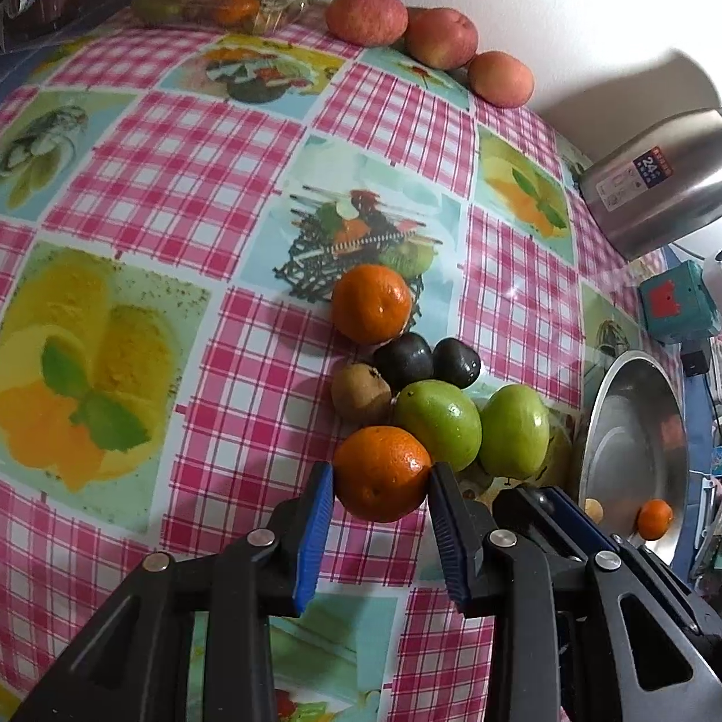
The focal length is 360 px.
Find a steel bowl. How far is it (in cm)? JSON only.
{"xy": [629, 454], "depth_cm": 25.5}
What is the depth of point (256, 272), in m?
0.157
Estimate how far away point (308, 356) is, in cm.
16.0
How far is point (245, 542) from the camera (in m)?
0.073
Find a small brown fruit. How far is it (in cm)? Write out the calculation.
Position in the image: (359, 389)
Opposite edges: (331, 394), (390, 394)
Span in the image = 390 − 331 = 59 px
Physical span ≈ 2.4 cm
Depth = focal length × physical span / span in the image = 360 × 2.4 / 59 = 14.6 cm
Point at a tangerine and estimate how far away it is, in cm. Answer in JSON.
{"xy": [382, 467], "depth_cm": 11.2}
